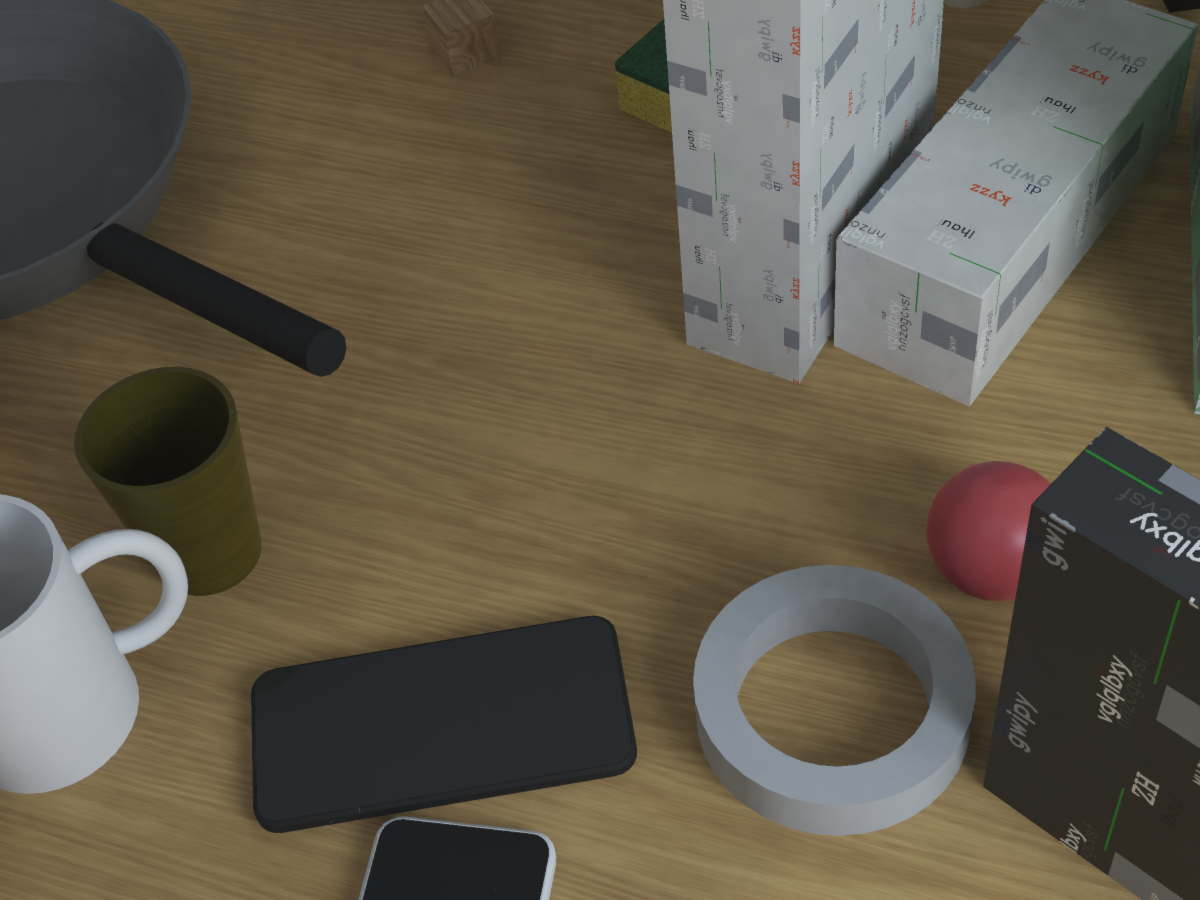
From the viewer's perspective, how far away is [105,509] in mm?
797

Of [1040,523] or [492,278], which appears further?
[492,278]

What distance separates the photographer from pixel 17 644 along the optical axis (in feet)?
2.096

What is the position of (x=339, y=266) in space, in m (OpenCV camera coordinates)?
(-0.131, -0.092, 0.884)

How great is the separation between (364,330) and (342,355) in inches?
3.60

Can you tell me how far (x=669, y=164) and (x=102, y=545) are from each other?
377mm

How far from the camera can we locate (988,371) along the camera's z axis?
2.598 ft

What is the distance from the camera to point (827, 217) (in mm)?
761

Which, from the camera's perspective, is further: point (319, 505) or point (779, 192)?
point (319, 505)

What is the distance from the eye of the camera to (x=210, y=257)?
2.940 feet

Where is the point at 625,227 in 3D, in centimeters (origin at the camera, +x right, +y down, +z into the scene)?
(1.3, -11.2, 88.4)

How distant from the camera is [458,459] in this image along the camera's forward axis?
798 mm

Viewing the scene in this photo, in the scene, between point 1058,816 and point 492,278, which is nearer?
point 1058,816

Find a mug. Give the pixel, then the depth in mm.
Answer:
[68, 649], 664 mm

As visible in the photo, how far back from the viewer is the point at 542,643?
72.1 cm

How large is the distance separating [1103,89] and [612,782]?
394mm

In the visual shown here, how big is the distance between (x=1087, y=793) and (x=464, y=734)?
0.238 metres

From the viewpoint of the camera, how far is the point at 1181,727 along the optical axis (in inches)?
21.72
